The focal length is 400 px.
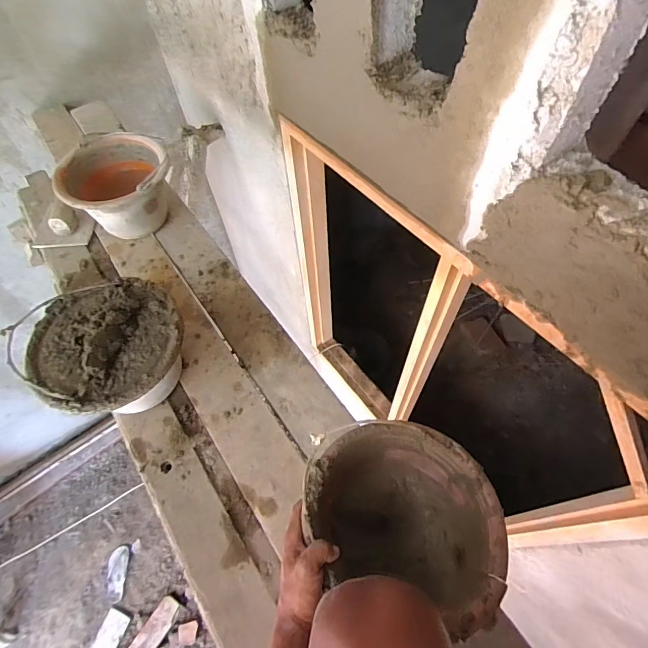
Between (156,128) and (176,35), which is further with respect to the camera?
(156,128)

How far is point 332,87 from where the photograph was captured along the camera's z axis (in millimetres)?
769

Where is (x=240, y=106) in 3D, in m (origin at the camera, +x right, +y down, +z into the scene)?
(-0.258, -0.675, 1.203)

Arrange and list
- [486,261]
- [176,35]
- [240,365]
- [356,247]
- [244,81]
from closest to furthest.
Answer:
[486,261] < [240,365] < [244,81] < [176,35] < [356,247]

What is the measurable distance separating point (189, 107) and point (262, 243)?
2.191ft

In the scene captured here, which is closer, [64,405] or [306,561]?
[306,561]

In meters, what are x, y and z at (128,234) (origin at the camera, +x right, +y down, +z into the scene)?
(-0.491, -0.226, 0.981)

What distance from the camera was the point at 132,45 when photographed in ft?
4.839

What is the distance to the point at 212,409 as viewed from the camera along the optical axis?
0.761 metres

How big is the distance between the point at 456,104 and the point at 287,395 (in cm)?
56.3

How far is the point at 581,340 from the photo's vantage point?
62.1 cm

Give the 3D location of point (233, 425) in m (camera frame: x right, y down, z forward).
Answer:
(-0.169, 0.189, 0.748)

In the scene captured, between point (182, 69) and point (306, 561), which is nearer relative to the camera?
point (306, 561)

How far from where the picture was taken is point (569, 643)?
143.7 centimetres

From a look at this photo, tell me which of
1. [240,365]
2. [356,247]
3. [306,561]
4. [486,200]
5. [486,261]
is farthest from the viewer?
[356,247]

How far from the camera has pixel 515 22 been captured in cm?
43.4

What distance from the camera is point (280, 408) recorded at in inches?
30.00

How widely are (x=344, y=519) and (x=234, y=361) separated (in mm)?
379

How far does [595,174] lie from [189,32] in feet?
4.326

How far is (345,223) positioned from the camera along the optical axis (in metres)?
2.239

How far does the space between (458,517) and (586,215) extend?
438mm

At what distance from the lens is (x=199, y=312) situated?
89.3 centimetres

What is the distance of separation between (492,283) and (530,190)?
199mm
